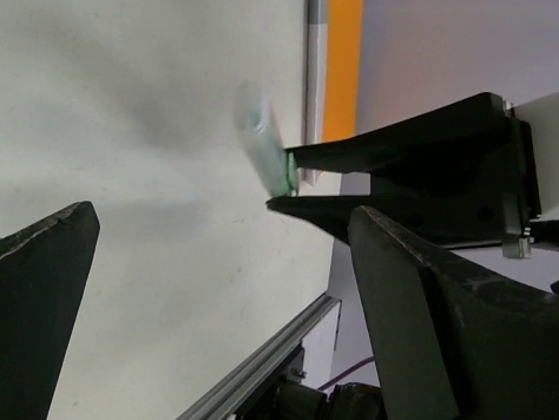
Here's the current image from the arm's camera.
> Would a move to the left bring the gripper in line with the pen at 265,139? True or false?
false
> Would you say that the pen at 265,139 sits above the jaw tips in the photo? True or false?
true
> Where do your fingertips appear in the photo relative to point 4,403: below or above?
above
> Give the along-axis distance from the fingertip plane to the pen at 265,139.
2.8 inches
